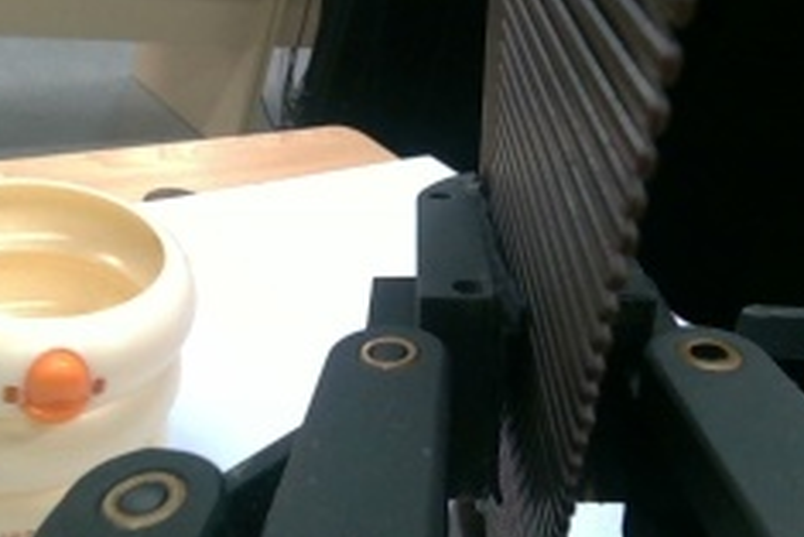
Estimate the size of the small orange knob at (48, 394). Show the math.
Actual size ≈ 2.2 cm
Edge pixels: (29, 416), (82, 358)
Size in the image = √((82 − 29)² + (416 − 358)²) = 79 px
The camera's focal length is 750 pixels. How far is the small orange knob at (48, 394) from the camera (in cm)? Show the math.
Distance = focal length × actual size ÷ size in the image = 750 × 2.2 ÷ 79 = 20.9 cm
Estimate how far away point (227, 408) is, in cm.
34.3
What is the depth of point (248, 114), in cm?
198.9
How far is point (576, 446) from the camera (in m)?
0.07
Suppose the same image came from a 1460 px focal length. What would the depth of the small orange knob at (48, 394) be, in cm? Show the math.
Distance = focal length × actual size ÷ size in the image = 1460 × 2.2 ÷ 79 = 40.7 cm
